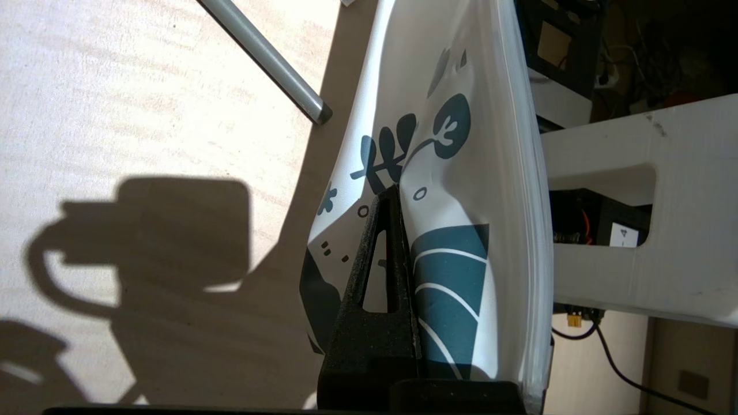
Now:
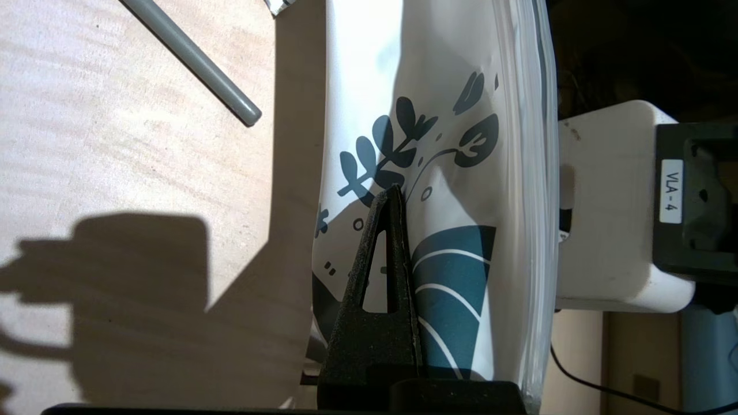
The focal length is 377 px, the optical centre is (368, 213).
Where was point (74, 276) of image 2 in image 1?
[156, 281]
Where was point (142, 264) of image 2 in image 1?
[217, 268]
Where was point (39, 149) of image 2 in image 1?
[123, 155]
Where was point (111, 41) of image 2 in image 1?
[187, 41]
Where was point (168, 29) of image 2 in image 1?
[242, 26]
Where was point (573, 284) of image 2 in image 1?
[651, 295]
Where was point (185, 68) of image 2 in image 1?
[258, 67]
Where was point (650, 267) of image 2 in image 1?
out of view
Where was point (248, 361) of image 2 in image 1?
[316, 364]
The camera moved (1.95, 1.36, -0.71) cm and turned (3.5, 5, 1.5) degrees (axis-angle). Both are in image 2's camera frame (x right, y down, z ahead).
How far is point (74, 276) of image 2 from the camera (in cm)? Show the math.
In image 1: (156, 281)
Lens distortion: small
With the camera's turn undone = (156, 281) rotated by (-3.5, -5, -1.5) degrees = (109, 316)
Shift in y = 316 - 276 = 40 px
Pixels from centre = 316 - 213 = 103 px
Depth = (focal length * move down - pixels from centre * move ahead) / shift = (377 * 1.36 - 103 * (-0.71)) / 40 = (512.72 - (-73.13)) / 40 = 585.85 / 40 = 14.6 cm
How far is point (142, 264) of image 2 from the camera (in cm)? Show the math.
In image 1: (217, 268)
Lens distortion: small
With the camera's turn undone = (217, 268) rotated by (-3.5, -5, -1.5) degrees = (177, 299)
Shift in x = 177 - 142 = 35 px
Pixels from centre = 177 - 368 = -191 px
Depth = (focal length * move right - pixels from centre * move ahead) / shift = (377 * 1.95 - (-191) * (-0.71)) / 35 = (735.15 - 135.61) / 35 = 599.54 / 35 = 17.1 cm
